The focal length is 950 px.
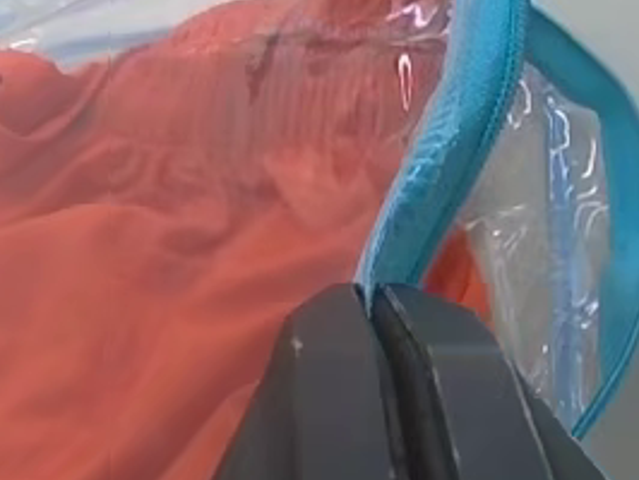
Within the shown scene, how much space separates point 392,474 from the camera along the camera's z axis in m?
0.064

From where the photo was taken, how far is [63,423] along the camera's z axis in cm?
16.4

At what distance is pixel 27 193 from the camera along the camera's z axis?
0.684 feet

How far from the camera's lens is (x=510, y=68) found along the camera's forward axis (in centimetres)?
11.0

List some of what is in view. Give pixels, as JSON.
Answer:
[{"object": "cloth", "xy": [75, 392]}]

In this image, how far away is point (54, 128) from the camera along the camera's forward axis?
0.215 m

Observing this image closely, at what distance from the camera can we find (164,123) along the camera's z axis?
0.204 m

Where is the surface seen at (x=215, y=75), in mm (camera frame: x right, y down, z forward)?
(-23, -36, 204)

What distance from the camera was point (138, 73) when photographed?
21.4 cm

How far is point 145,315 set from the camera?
17.6cm
